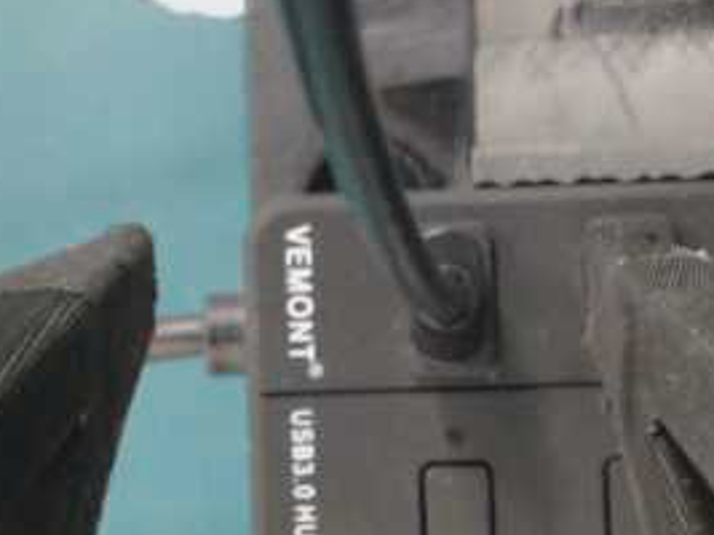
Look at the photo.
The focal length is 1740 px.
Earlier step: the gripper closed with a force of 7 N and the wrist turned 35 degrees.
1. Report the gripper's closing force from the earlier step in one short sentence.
The gripper closed with a force of 7 N.
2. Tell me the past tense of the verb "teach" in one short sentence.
The past tense of "teach" is "taught".
3. How far is the hub near 394,445 from the surface at 295,156? Report lengths in cm. Roughly is fine. Digits only.
6
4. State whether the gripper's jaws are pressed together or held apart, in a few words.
Held apart
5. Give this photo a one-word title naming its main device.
Hub
6. How far does the camera sit from the hub near 394,445? Report lengths in cm. Roughly is fine. Digits only.
20
7. What's the z-distance of the surface at 100,226 from the camera? Report lengths in cm. Roughly is fine. Digits only.
26
8. How far from the camera would you say the surface at 351,316 is? Report lengths in cm. Roughly is fine. Digits only.
20
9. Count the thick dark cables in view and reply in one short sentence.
There is one thick dark cable in view.
